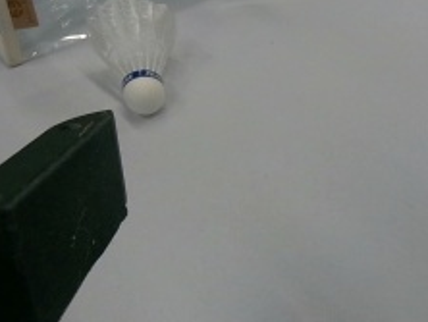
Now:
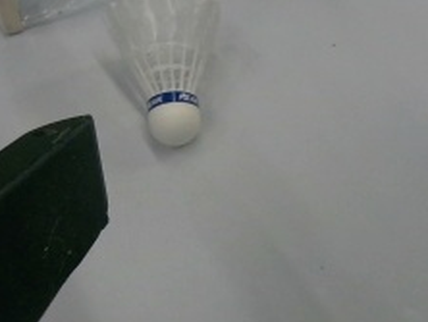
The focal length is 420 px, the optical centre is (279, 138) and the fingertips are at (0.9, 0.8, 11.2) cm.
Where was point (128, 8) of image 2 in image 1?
[103, 19]
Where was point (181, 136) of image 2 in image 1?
[149, 105]
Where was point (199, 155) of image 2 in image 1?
[166, 120]
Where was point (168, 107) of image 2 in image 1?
[137, 81]
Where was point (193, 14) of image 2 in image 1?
[153, 18]
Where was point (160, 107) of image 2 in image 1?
[131, 82]
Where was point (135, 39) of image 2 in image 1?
[111, 40]
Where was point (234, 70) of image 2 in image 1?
[192, 66]
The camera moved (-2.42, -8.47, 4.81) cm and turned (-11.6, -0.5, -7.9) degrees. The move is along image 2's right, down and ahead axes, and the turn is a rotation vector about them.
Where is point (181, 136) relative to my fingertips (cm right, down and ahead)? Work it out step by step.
In image 1: (149, 105)
Lens distortion: small
Without the rotation = (149, 105) rotated by (11.6, 0.5, 7.9) degrees = (160, -1)
Disparity in y = -1 − 136 = -137 px
Pixels from centre = -1 − 138 = -139 px
Depth = (focal length × move down − pixels from centre × move ahead) ÷ disparity = (420 × (-8.47) − (-139) × 4.81) ÷ (-137) = (-3557.4 − (-668.59)) ÷ (-137) = -2888.81 ÷ (-137) = 21.1 cm
Right of the camera = (x − centre x) × depth ÷ focal length = (181 − 279) × 21.1 ÷ 420 = -4.9 cm
Down from the camera = (y − centre y) × depth ÷ focal length = (136 − 138) × 21.1 ÷ 420 = -0.1 cm
From the fingertips = (right, down, depth) − fingertips = (-4.9, -0.1, 21.1) − (0.9, 0.8, 11.2) = (-5.8, -0.9, 9.9) cm
Between the fingers? no
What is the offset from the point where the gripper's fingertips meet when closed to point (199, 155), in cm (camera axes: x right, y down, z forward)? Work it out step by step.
In image 1: (166, 120)
Lens distortion: small
Without the rotation = (166, 120) rotated by (11.6, 0.5, 7.9) degrees = (176, 17)
Disparity in y = 17 − 155 = -138 px
Pixels from centre = 17 − 138 = -121 px
Depth = (focal length × move down − pixels from centre × move ahead) ÷ disparity = (420 × (-8.47) − (-121) × 4.81) ÷ (-138) = (-3557.4 − (-582.01)) ÷ (-138) = -2975.39 ÷ (-138) = 21.6 cm
Right of the camera = (x − centre x) × depth ÷ focal length = (199 − 279) × 21.6 ÷ 420 = -4.1 cm
Down from the camera = (y − centre y) × depth ÷ focal length = (155 − 138) × 21.6 ÷ 420 = 0.9 cm
From the fingertips = (right, down, depth) − fingertips = (-4.1, 0.9, 21.6) − (0.9, 0.8, 11.2) = (-5.0, 0.1, 10.4) cm
Between the fingers? no
